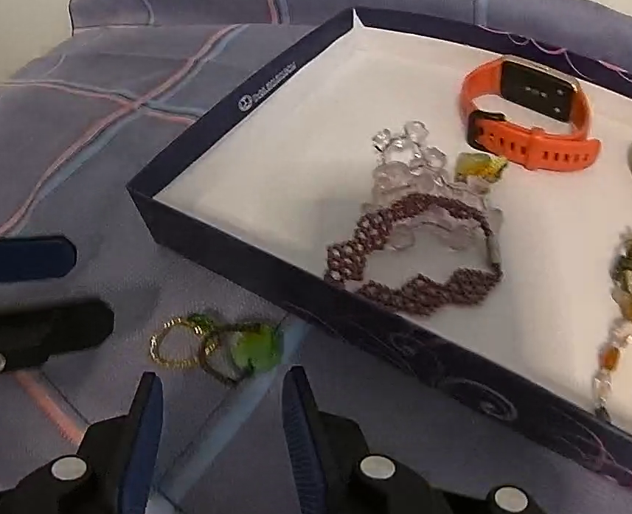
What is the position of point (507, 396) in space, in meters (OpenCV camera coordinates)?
(0.051, 0.034, 0.105)

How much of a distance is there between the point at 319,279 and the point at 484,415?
2.49 inches

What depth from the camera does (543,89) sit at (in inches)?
7.72

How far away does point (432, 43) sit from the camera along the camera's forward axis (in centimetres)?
23.5

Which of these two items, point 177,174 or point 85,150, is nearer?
point 177,174

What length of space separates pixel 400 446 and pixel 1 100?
401mm

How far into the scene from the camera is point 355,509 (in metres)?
0.072

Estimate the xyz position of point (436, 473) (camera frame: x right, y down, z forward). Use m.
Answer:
(0.036, 0.059, 0.113)

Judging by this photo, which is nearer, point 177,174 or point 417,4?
point 177,174

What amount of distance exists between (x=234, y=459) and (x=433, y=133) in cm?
16.2

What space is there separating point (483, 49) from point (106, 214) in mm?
218

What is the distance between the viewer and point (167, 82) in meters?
0.272

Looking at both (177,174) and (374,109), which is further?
(374,109)

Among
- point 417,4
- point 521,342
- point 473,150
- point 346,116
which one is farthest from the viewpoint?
point 417,4

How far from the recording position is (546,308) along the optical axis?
140mm

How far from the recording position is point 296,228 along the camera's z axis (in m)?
0.174

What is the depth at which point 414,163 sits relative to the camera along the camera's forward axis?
182 millimetres

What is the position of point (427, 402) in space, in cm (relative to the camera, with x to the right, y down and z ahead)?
(3.4, 4.2, 12.8)

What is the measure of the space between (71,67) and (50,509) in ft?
1.243

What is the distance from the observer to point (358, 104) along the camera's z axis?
0.731ft

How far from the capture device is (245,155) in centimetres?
19.8

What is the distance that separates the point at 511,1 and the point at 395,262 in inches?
8.38

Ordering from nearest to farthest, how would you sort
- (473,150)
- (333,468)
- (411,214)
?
(333,468)
(411,214)
(473,150)
